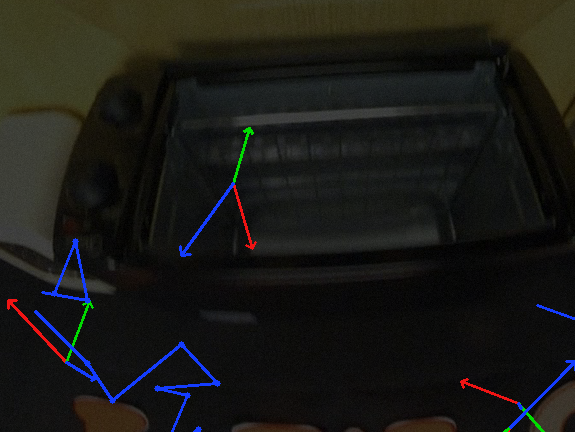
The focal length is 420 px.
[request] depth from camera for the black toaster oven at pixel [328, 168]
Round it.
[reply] 39 centimetres
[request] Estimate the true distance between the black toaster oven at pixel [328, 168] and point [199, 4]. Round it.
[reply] 20 centimetres
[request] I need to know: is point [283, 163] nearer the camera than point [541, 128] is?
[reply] No
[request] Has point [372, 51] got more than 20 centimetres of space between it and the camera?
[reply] Yes
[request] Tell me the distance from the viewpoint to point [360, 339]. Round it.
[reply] 63 centimetres
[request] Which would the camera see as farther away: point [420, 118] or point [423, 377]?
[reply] Point [423, 377]
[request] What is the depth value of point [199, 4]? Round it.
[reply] 25 centimetres
